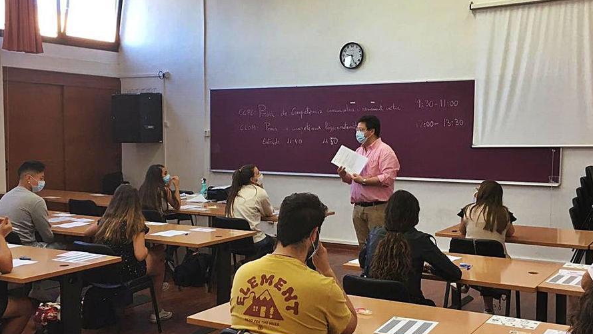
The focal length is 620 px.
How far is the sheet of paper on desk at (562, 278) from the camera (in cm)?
356.4
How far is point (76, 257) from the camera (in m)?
4.14
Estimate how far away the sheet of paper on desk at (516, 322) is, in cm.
270.7
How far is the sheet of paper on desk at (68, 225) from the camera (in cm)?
564.5
